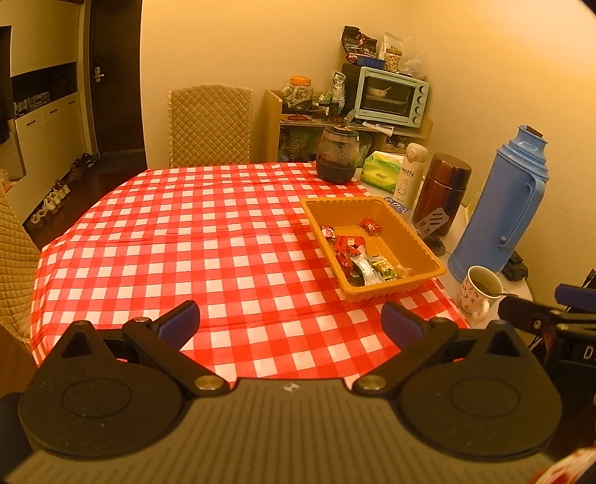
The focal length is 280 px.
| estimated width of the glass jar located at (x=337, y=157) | 0.121 m |
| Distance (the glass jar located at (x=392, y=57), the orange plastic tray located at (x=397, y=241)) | 1.201 m |
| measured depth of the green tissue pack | 0.824 m |
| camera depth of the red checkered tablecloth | 0.559 m |
